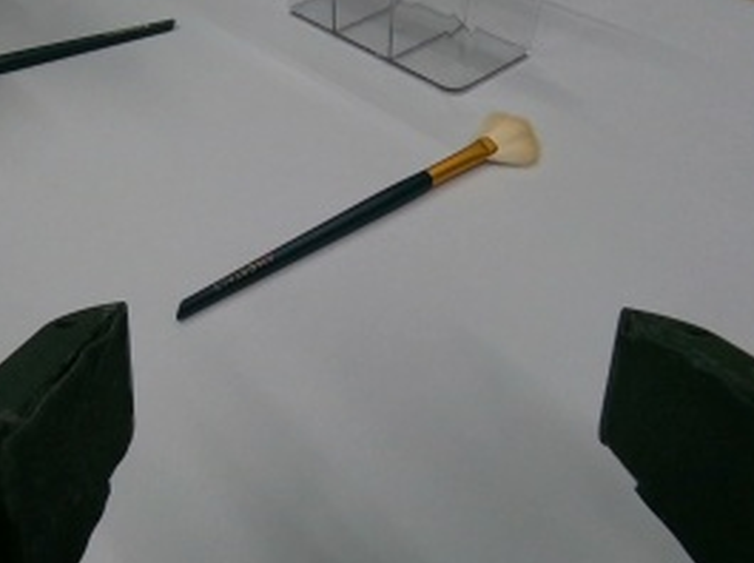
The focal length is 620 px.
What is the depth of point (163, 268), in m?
0.222
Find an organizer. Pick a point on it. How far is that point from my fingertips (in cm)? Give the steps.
Where the fingertips would meet: pixel (355, 326), depth ≈ 11.2 cm
Organizer: pixel (431, 7), depth ≈ 26.7 cm
Forward = object depth - fingertip depth = 26.7 - 11.2 = 15.5 cm
Right of the fingertips ≈ 4.5 cm
Down from the fingertips ≈ -12.9 cm
Distance = √(forward² + right² + down²) = √(15.5² + 4.5² + (-12.9)²) = 20.7 cm
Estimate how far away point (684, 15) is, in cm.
32.5
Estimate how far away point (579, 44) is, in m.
0.311
